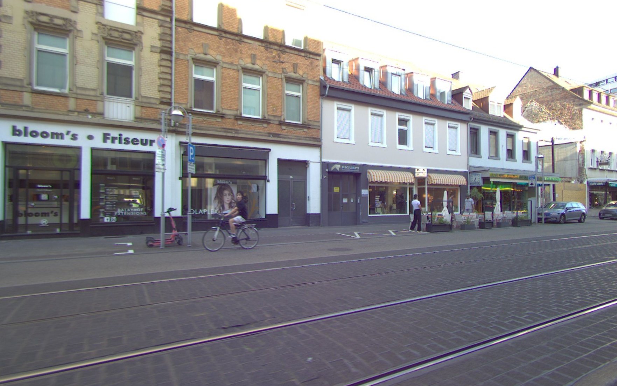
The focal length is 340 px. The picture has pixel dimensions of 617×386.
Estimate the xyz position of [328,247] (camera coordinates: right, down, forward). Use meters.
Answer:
(0.62, 1.60, 10.47)

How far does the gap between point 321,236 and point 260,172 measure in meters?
5.71

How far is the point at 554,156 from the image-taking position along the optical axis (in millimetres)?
35120

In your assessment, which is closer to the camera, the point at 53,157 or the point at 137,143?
the point at 137,143

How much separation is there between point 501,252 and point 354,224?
33.5 feet

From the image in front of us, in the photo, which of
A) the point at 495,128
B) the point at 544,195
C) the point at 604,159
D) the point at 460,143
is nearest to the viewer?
the point at 460,143

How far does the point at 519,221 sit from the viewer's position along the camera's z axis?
20.4 m

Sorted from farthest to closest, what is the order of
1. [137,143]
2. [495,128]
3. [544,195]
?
1. [544,195]
2. [495,128]
3. [137,143]

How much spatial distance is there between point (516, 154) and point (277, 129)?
21.4 metres

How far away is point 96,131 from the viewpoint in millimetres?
13565

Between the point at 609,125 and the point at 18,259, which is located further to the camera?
the point at 609,125

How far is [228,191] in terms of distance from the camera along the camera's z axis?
55.1ft

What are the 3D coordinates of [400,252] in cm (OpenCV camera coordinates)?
(238, 146, 886)

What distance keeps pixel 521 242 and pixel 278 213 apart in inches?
430

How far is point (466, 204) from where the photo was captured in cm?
2051

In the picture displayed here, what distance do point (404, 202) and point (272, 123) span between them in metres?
9.95

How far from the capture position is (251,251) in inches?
398

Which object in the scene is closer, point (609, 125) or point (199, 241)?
point (199, 241)

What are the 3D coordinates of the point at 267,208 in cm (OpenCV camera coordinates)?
(-202, 74, 1720)

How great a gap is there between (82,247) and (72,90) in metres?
6.09

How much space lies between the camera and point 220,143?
52.3ft

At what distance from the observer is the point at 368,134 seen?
67.1 feet

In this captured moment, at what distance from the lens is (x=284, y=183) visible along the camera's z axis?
59.3ft
